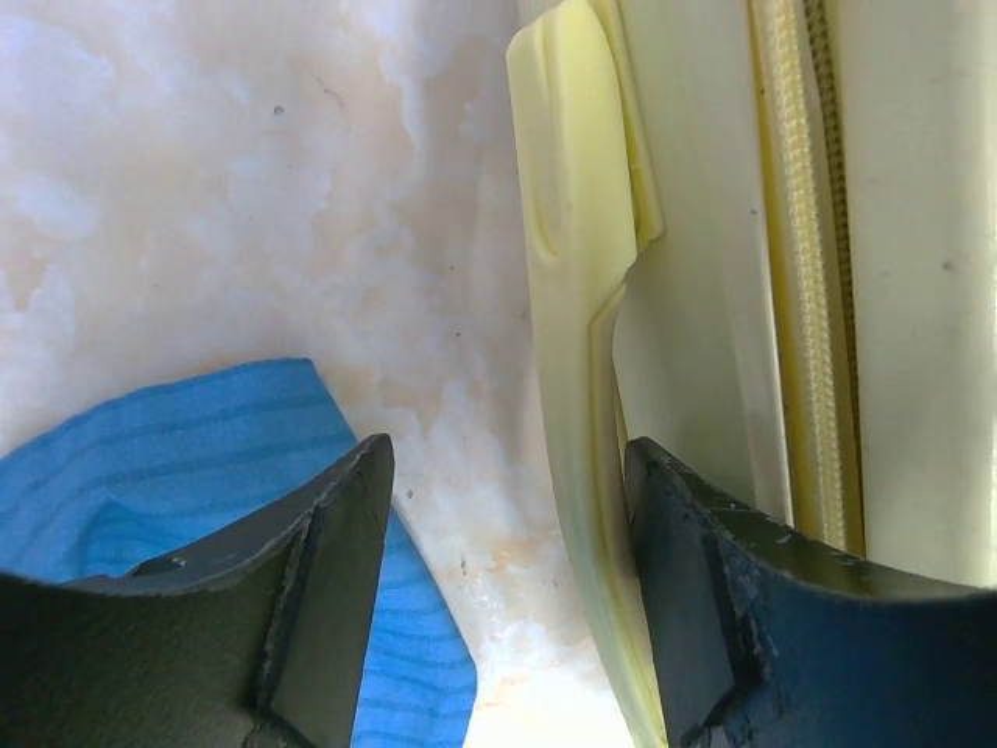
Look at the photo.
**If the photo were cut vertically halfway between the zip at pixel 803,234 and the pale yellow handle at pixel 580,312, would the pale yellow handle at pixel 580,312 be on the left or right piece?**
left

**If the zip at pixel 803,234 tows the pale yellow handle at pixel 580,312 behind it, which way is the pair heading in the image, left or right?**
right

